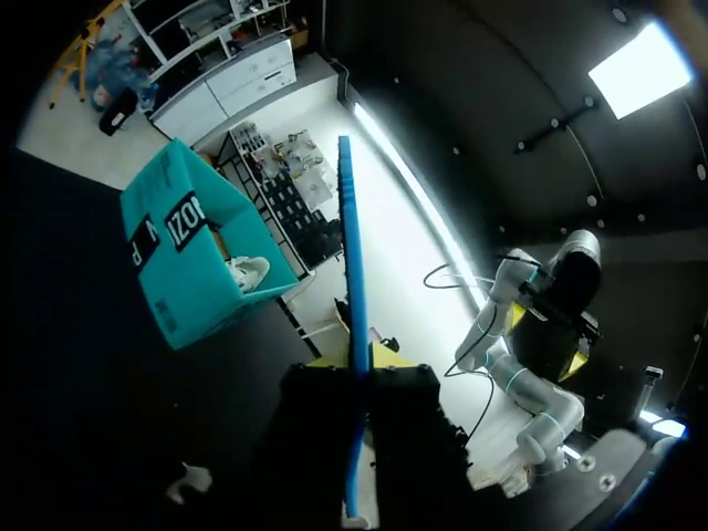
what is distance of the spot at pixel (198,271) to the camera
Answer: 0.238 m
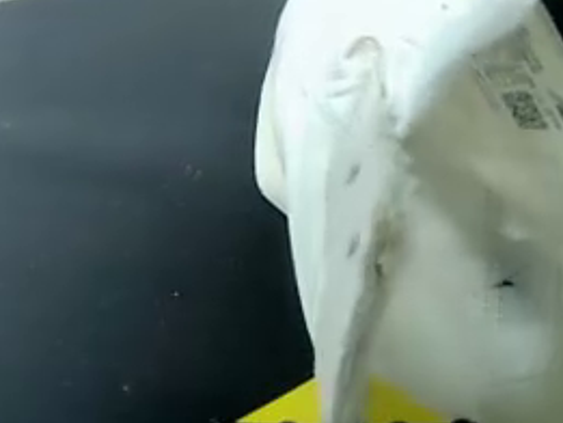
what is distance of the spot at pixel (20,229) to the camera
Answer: 0.226 m
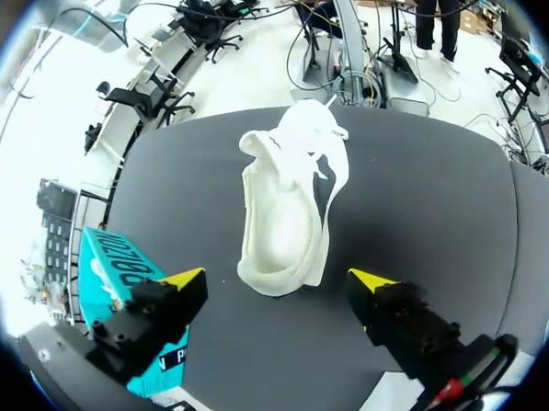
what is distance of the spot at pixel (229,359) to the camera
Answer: 0.260 m
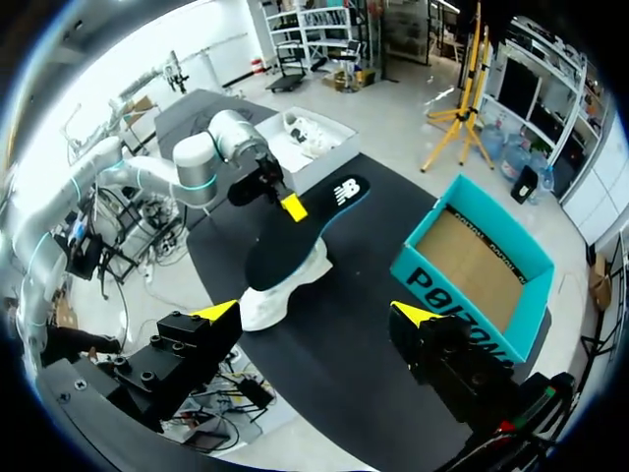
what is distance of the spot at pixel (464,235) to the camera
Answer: 0.501 m
